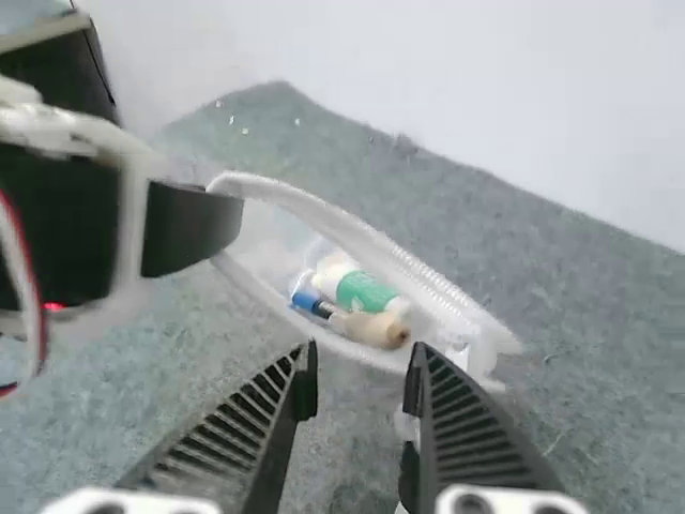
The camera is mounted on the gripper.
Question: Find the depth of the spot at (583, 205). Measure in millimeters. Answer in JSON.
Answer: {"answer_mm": 459}

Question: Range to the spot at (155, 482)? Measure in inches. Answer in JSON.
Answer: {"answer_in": 3.0}

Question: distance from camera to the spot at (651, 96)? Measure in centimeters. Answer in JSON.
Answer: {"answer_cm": 38.3}

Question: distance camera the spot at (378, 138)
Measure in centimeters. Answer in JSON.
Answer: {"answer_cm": 54.3}

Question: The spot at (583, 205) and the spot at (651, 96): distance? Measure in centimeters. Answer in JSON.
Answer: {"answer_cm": 11.0}

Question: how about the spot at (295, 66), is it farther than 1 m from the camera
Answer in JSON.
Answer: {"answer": false}

